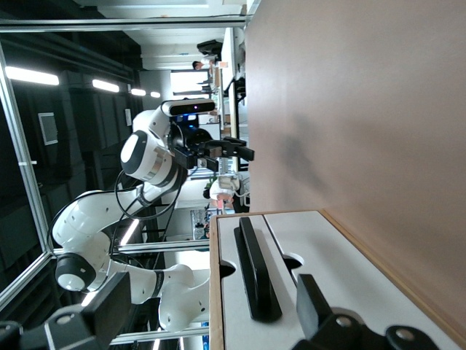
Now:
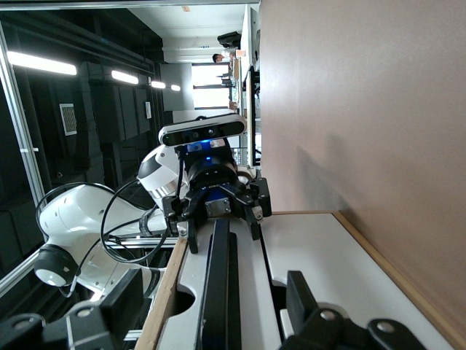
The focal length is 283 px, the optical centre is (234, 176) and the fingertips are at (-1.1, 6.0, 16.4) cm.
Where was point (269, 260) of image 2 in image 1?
[278, 242]
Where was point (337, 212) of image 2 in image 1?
[322, 209]
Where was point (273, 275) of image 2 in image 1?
[283, 252]
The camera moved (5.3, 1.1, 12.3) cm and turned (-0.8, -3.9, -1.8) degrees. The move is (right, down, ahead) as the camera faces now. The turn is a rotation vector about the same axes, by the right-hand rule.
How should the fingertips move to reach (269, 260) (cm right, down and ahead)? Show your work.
In image 1: (278, 242)
Lens distortion: small
Corrected for the turn = (278, 242) rotated by (0.8, 3.9, 1.8) degrees = (296, 240)
Shift in x = 296 - 269 = 27 px
Pixels from centre = 296 - 234 = 62 px
Depth = (focal length * move right - pixels from centre * move ahead) / shift = (283 * 5.3 - 62 * 12.3) / 27 = (1499.9 - 762.6) / 27 = 737.3 / 27 = 27.3 cm
Right of the camera = (x - centre x) * depth / focal length = (269 - 234) * 27.3 / 283 = 3.4 cm
Down from the camera = (y - centre y) * depth / focal length = (260 - 176) * 27.3 / 283 = 8.1 cm
From the fingertips = (right, down, depth) - fingertips = (3.4, 8.1, 27.3) - (-1.1, 6.0, 16.4) = (4.5, 2.1, 10.9) cm
If I closed now, would that point be between the fingertips? no
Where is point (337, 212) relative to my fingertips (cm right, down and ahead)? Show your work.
In image 1: (322, 209)
Lens distortion: small
Corrected for the turn = (322, 209) rotated by (0.8, 3.9, 1.8) degrees = (342, 209)
Shift in x = 342 - 337 = 5 px, too small to triangulate
Depth: about 37.6 cm
Right of the camera = (x - centre x) * depth / focal length = (337 - 234) * 37.6 / 283 = 13.7 cm
Down from the camera = (y - centre y) * depth / focal length = (212 - 176) * 37.6 / 283 = 4.8 cm
From the fingertips = (right, down, depth) - fingertips = (13.7, 4.8, 37.6) - (-1.1, 6.0, 16.4) = (14.8, -1.2, 21.2) cm
If I closed now, would that point be between the fingertips? no
